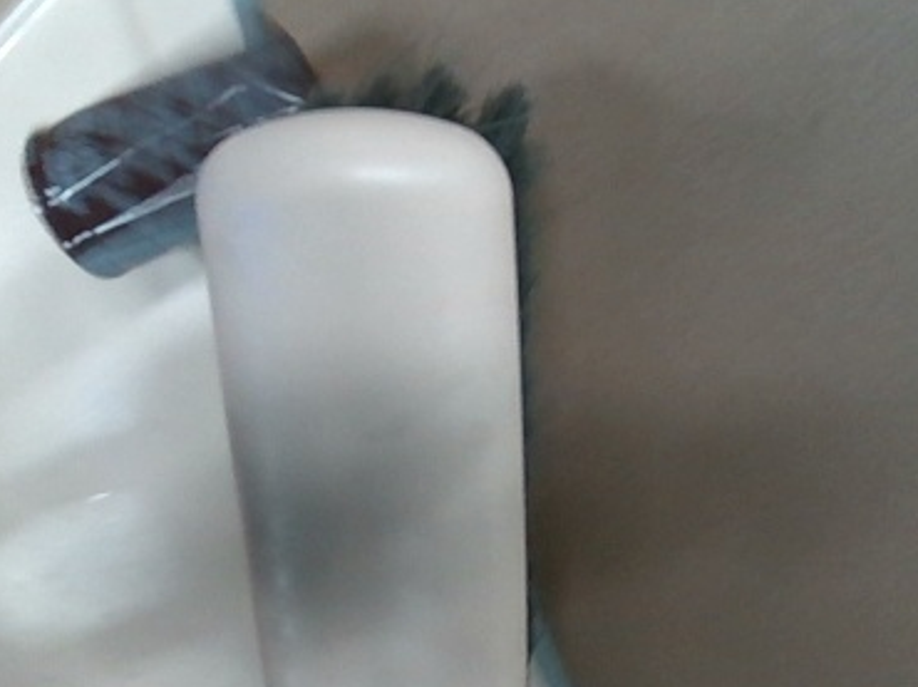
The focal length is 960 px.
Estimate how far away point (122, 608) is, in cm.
23.3
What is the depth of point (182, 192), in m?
0.185
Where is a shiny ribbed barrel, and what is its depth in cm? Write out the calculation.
Position in the image: (152, 157)
Edges: (44, 221), (317, 83)
Size in the image = sqrt((317 - 44)^2 + (221 - 83)^2) = 306 px
Real size: about 6.0 cm
Distance = focal length * real size / size in the image = 960 * 6.0 / 306 = 18.8 cm
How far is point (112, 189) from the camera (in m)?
0.185
